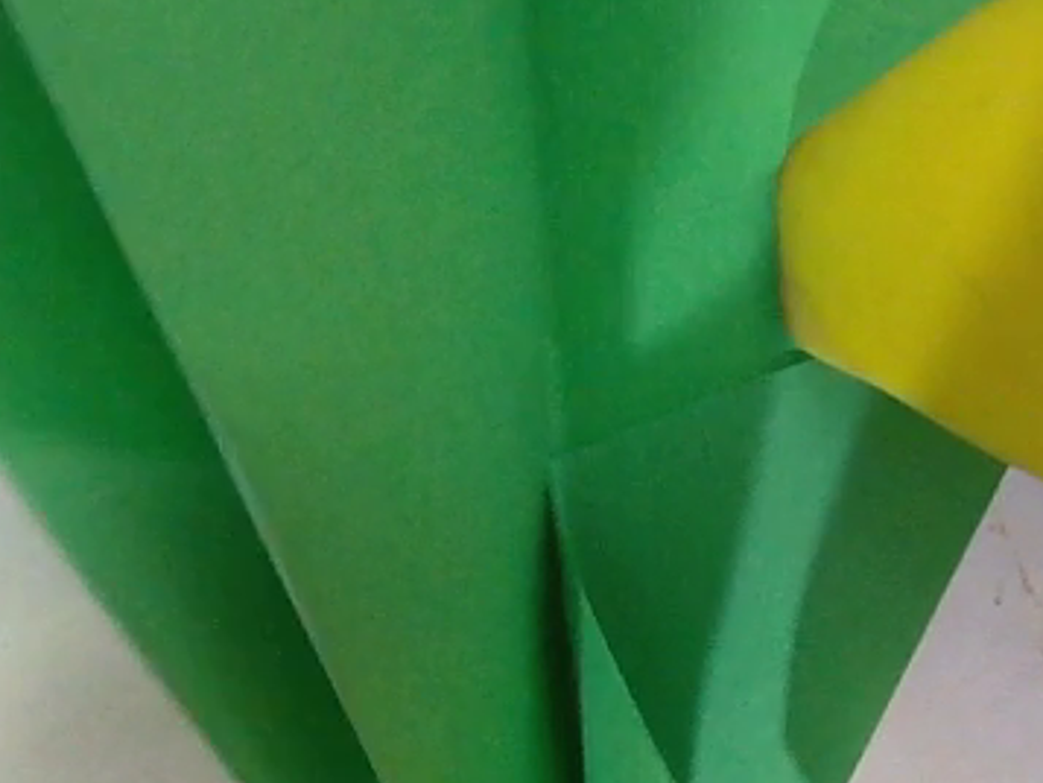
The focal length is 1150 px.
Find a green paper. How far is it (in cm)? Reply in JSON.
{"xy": [433, 94], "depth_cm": 7.2}
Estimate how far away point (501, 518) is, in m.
0.080
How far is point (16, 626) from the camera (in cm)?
10.0
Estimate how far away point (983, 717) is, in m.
0.151
